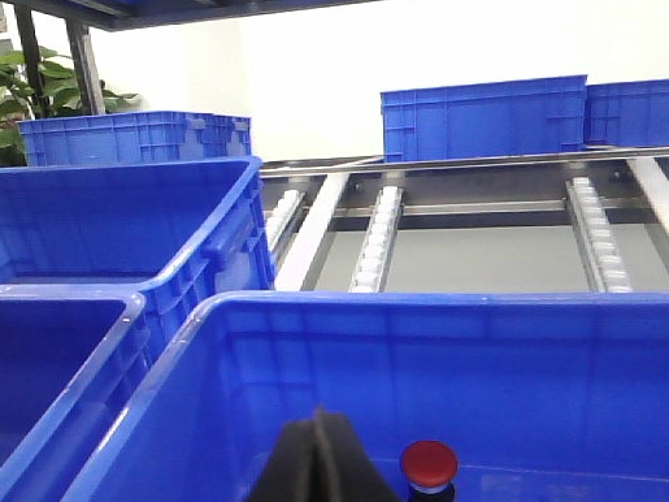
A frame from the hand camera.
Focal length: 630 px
- which way to nudge the arm for the big blue ribbed plastic box @ [437, 320], left or right
= right
- tcp to the big blue ribbed plastic box @ [437, 320] along the approach axis, how far
[centimeters] Just the number.
= 30.9
